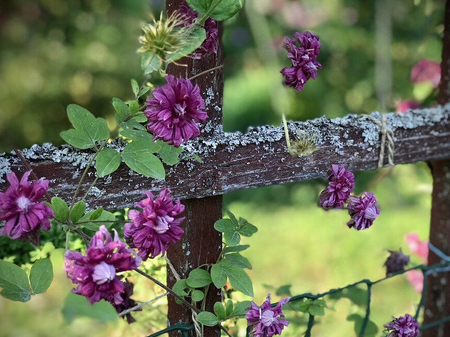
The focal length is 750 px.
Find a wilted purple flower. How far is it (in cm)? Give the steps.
Position in the image: (101, 267)
Endpoints: (84, 296), (118, 235)
Apparent size = √((118 − 84)² + (296 − 235)²) = 70 px
True size ≈ 4.8 cm
Depth = focal length × true size ÷ apparent size = 750 × 4.8 ÷ 70 = 51.4 cm
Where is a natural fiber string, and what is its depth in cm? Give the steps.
Position in the image: (384, 138)
Endpoints: (375, 117), (391, 167)
Apparent size = √((391 − 375)² + (167 − 117)²) = 52 px
True size ≈ 5.1 cm
Depth = focal length × true size ÷ apparent size = 750 × 5.1 ÷ 52 = 73.6 cm
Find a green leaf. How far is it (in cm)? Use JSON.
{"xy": [5, 278], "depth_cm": 56.1}
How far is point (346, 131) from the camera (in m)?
0.719
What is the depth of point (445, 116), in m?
0.805
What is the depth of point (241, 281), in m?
0.636
